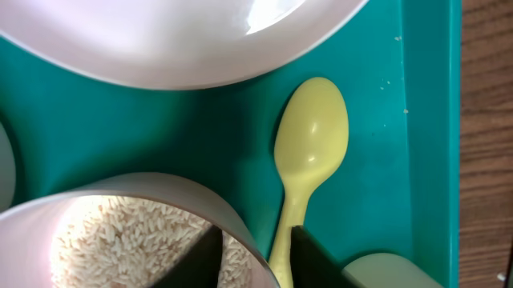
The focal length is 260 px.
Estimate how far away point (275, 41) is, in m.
0.106
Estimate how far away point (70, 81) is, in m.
0.115
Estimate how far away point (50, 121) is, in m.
0.119
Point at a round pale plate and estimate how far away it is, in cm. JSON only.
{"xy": [154, 44], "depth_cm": 10.7}
